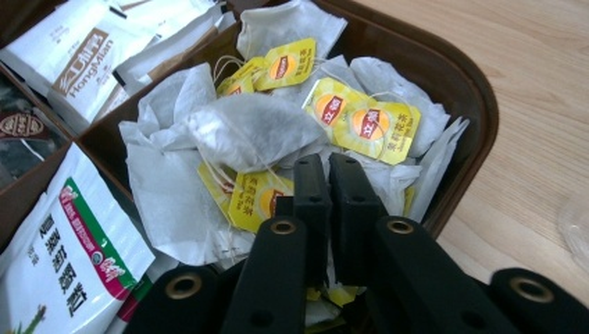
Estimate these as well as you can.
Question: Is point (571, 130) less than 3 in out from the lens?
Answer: no

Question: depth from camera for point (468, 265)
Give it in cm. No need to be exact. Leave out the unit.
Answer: 14

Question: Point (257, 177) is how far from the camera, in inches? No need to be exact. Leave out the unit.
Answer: 4

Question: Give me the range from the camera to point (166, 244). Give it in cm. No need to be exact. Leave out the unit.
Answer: 9

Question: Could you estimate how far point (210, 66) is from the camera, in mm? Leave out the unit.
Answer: 150

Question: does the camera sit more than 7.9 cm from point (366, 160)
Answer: yes

